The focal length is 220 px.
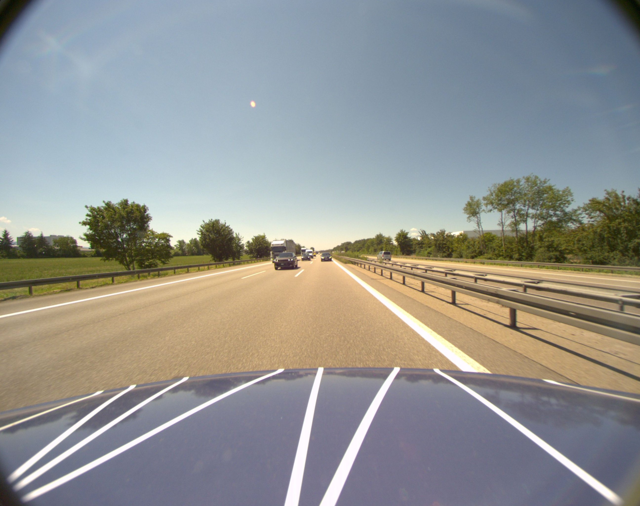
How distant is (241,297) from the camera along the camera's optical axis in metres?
8.83

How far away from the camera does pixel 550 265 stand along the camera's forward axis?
2435 cm

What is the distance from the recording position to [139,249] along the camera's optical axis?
82.1ft

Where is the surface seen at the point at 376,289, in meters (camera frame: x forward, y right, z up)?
(9.53, 2.36, -1.42)

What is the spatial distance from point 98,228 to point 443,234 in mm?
53523

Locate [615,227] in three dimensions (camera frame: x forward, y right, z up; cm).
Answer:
(1949, 2551, 242)

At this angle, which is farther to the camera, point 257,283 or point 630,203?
point 630,203

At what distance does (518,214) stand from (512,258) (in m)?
6.73

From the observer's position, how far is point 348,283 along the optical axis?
11.3m

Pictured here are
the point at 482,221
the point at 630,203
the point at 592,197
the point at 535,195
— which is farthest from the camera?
the point at 482,221

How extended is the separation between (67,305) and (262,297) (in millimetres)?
7411

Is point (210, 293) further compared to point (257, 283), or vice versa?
point (257, 283)

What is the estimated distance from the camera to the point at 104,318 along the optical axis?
252 inches

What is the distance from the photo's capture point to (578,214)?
2629cm

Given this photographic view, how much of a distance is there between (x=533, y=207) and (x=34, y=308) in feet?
146

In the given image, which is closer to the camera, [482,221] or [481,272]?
[481,272]

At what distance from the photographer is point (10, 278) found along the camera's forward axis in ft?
93.0

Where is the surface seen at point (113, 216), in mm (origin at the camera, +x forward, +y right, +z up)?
(20508, -18990, 3592)

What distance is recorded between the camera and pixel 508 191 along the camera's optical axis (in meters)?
29.8

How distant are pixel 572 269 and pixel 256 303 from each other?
1197 inches

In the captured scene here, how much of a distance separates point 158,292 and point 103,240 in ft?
50.9

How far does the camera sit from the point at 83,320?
6279mm

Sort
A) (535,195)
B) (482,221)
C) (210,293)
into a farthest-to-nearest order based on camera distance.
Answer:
(482,221) > (535,195) > (210,293)
